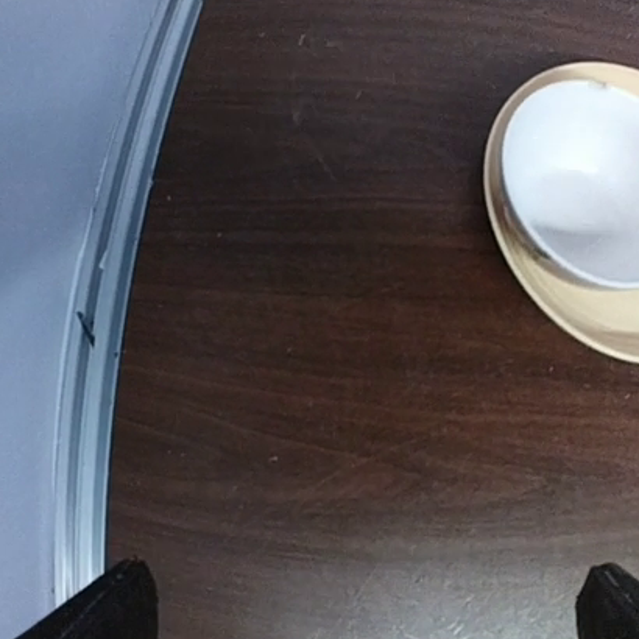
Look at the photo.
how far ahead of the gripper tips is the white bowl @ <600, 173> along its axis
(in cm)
23.7
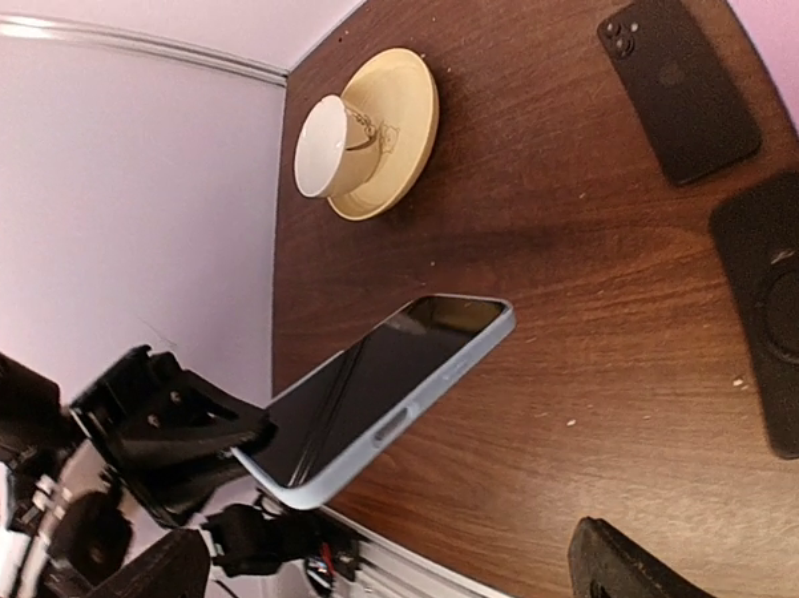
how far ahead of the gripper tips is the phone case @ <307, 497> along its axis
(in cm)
5.7
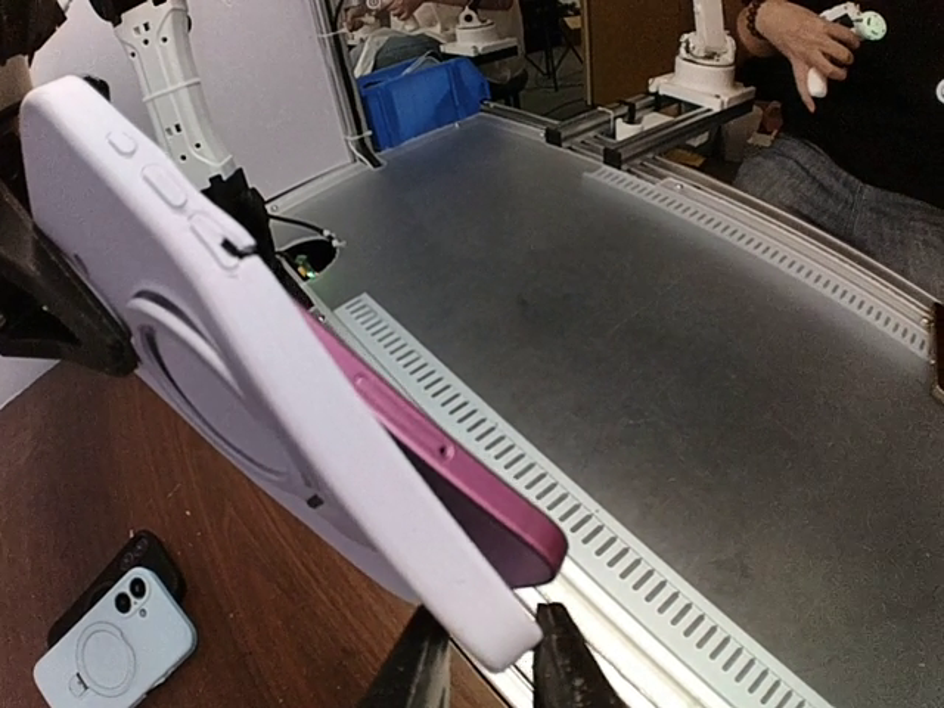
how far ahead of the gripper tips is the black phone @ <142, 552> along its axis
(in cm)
15.6
